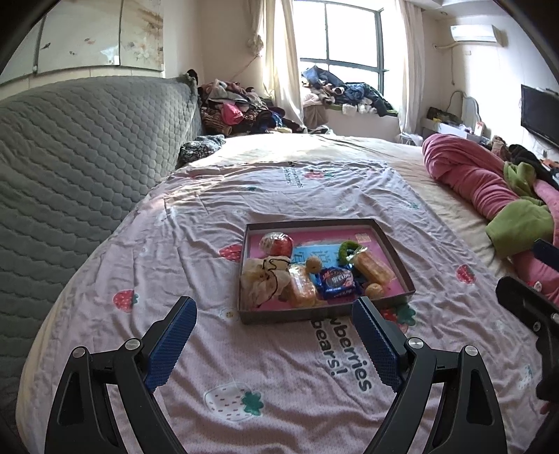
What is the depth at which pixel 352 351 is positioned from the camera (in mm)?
263

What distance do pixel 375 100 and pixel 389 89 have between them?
65.4 cm

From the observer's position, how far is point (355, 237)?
1.561 ft

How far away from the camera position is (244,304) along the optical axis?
1.054 ft

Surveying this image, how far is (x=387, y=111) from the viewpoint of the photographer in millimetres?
2370

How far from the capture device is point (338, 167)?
85.3cm

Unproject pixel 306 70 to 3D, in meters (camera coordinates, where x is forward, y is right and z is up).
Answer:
(2.395, 0.376, 2.164)

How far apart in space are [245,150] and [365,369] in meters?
1.171

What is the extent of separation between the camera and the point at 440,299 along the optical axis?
309 mm

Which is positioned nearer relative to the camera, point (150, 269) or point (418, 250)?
point (150, 269)

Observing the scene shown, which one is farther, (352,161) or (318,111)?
(318,111)

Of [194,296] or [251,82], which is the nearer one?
[194,296]

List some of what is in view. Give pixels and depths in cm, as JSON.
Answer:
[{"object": "blue biscuit packet", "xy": [337, 282], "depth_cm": 34.3}, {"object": "strawberry-print sheet", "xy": [280, 402], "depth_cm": 20.3}, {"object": "shallow box tray", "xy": [327, 313], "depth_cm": 31.1}, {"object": "red ball", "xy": [276, 244], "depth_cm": 39.8}]

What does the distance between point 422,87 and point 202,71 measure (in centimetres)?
285.8

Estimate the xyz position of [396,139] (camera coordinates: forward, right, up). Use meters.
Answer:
(2.480, 1.603, 1.225)

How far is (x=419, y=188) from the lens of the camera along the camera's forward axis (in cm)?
72.4

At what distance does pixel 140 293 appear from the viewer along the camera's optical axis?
0.339 m

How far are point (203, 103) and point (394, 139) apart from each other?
2.446m
